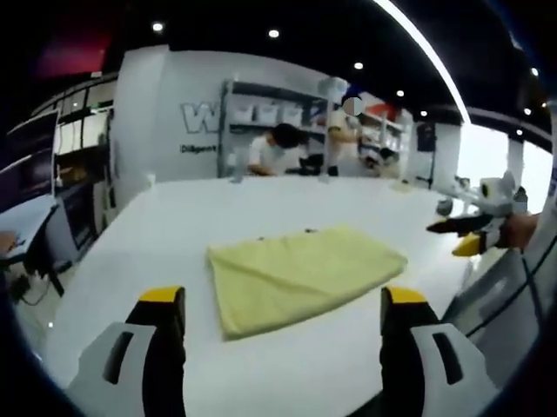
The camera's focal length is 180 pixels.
Straight-line distance, the pale yellow folded cloth garment at pixel (300, 279) to the white table at pixel (348, 209): 472 mm.
From the look of it, the pale yellow folded cloth garment at pixel (300, 279) is 305 mm from the camera.
In camera coordinates, the shelving at pixel (270, 113) has a depth of 2186 mm.
The actual distance between the surface at (283, 66) and the shelving at pixel (270, 113) is close to 1289 mm.
The distance between the camera and the white table at pixel (348, 209) comes out to 700 mm.
The segment joining the surface at (432, 133) and the surface at (363, 231) has a length of 1883 mm.
Measured in 3D, the distance from the surface at (342, 358) to the surface at (310, 158) is 2942 mm.
The camera sees the surface at (363, 231) at a depth of 514 mm.
